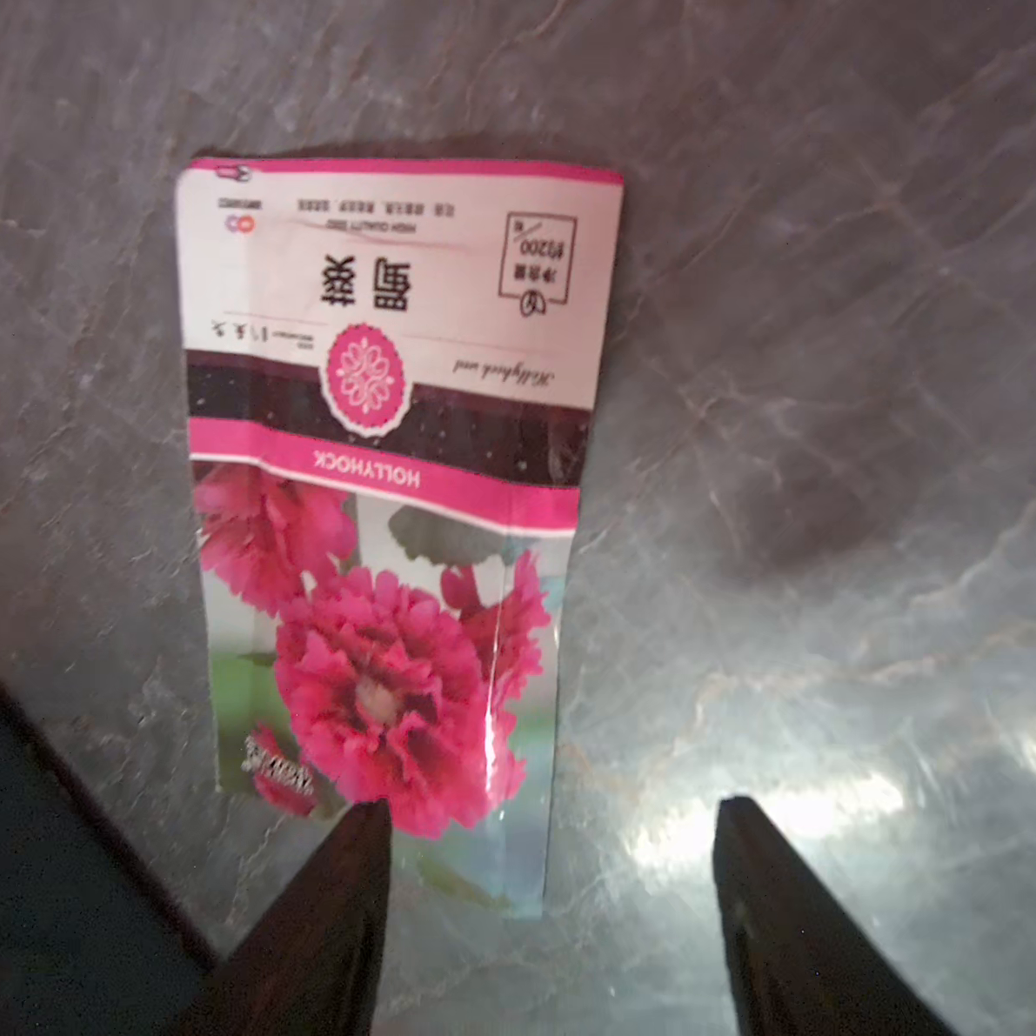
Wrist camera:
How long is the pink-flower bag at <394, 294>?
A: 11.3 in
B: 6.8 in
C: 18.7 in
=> B: 6.8 in
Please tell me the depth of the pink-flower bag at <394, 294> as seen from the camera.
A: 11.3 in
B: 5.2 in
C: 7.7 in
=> B: 5.2 in
